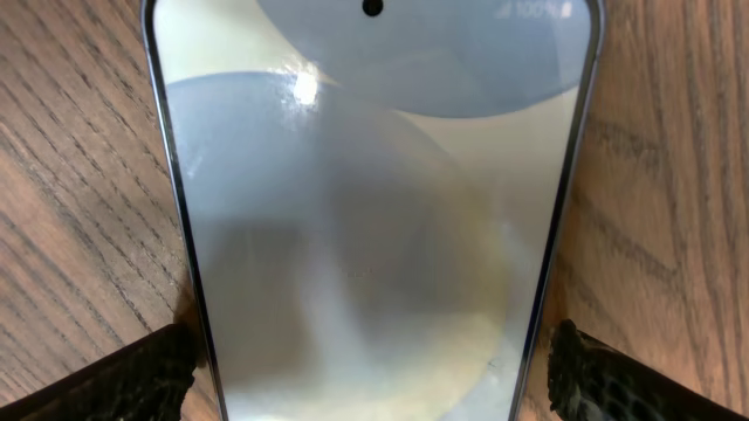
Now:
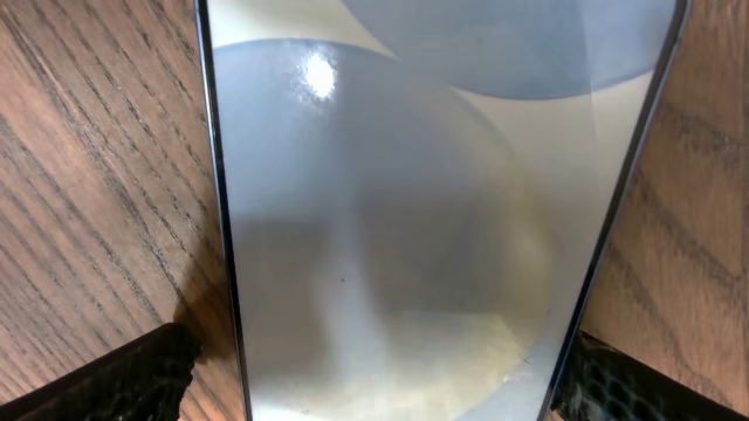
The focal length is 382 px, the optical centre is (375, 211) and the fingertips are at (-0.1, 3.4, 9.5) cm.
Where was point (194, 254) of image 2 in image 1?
[152, 280]
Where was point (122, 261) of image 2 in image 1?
[82, 291]
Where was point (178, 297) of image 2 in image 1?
[140, 323]
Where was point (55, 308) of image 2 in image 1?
[19, 341]
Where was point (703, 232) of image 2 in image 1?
[636, 230]
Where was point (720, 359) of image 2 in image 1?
[668, 350]
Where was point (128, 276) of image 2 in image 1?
[89, 306]
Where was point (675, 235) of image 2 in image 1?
[610, 235]
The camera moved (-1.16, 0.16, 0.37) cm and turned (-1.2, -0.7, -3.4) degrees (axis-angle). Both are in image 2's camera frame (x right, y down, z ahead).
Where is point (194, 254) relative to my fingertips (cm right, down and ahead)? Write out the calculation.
Same point in image 1: (152, 280)
Lens distortion: small
Without the rotation = (152, 280) rotated by (1.2, 0.7, 3.4) degrees = (155, 258)
Parallax in x = 155 - 194 = -39 px
Pixels from centre = 155 - 375 = -220 px
Depth = (focal length * move right - pixels from centre * move ahead) / parallax = (382 * (-1.16) - (-220) * 0.37) / (-39) = (-443.12 - (-81.4)) / (-39) = -361.72 / (-39) = 9.3 cm
Right of the camera = (x - centre x) * depth / focal length = (194 - 375) * 9.3 / 382 = -4.4 cm
Down from the camera = (y - centre y) * depth / focal length = (254 - 211) * 9.3 / 382 = 1.0 cm
From the fingertips = (right, down, depth) - fingertips = (-4.4, 1.0, 9.3) - (-0.1, 3.4, 9.5) = (-4.3, -2.4, -0.2) cm
Between the fingers? no
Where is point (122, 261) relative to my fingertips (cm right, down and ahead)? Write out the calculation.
Same point in image 1: (82, 291)
Lens distortion: small
Without the rotation = (82, 291) rotated by (1.2, 0.7, 3.4) degrees = (86, 265)
Parallax in x = 86 - 122 = -36 px
Pixels from centre = 86 - 375 = -289 px
Depth = (focal length * move right - pixels from centre * move ahead) / parallax = (382 * (-1.16) - (-289) * 0.37) / (-36) = (-443.12 - (-106.93)) / (-36) = -336.19 / (-36) = 9.3 cm
Right of the camera = (x - centre x) * depth / focal length = (122 - 375) * 9.3 / 382 = -6.2 cm
Down from the camera = (y - centre y) * depth / focal length = (261 - 211) * 9.3 / 382 = 1.2 cm
From the fingertips = (right, down, depth) - fingertips = (-6.2, 1.2, 9.3) - (-0.1, 3.4, 9.5) = (-6.1, -2.2, -0.2) cm
Between the fingers? no
